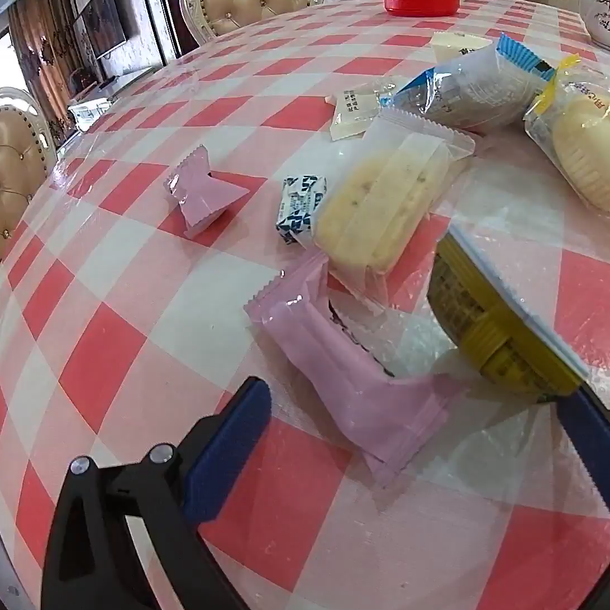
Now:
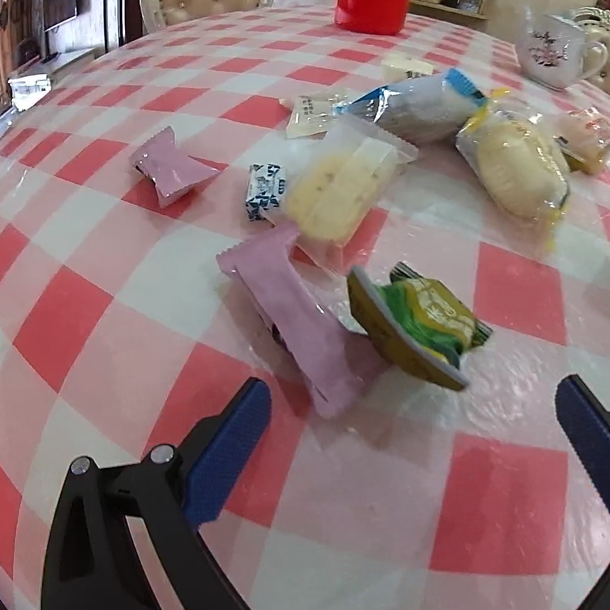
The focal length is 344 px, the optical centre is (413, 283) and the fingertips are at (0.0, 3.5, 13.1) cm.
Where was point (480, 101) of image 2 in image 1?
[547, 74]
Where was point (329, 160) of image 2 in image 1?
[365, 167]
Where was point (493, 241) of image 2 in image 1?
[577, 247]
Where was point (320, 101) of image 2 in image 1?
[366, 95]
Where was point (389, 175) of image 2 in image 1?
[441, 176]
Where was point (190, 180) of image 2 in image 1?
[219, 204]
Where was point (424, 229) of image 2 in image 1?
[494, 239]
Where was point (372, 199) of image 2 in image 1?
[421, 207]
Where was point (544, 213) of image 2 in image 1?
out of view
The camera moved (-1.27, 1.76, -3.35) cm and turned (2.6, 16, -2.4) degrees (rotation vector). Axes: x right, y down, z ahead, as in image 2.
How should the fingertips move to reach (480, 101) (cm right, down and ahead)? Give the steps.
Same point in image 1: (547, 74)
Lens distortion: too large to triangulate
Estimated depth ≈ 19.3 cm
Right of the camera ≈ 4.2 cm
Down from the camera ≈ -11.5 cm
From the fingertips = (right, down, depth) − fingertips = (4.2, -11.5, 19.3) − (0.0, 3.5, 13.1) = (4.2, -15.0, 6.2) cm
Between the fingers? no
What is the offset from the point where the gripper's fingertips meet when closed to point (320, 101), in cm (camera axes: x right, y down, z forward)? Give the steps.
Same point in image 1: (366, 95)
Lens distortion: too large to triangulate
Estimated depth ≈ 22.8 cm
Right of the camera ≈ -7.0 cm
Down from the camera ≈ -13.7 cm
From the fingertips = (right, down, depth) − fingertips = (-7.0, -13.7, 22.8) − (0.0, 3.5, 13.1) = (-7.0, -17.2, 9.7) cm
Between the fingers? no
